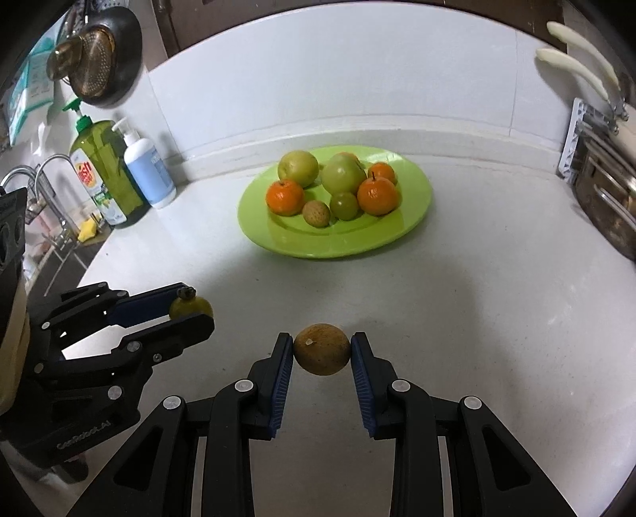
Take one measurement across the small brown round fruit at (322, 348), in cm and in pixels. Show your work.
True size ≈ 2.6 cm
Endpoints: (322, 323), (322, 376)
Apparent size = 376 - 323 = 53 px
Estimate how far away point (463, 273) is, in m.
0.189
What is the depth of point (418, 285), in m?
0.191
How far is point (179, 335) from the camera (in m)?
0.109
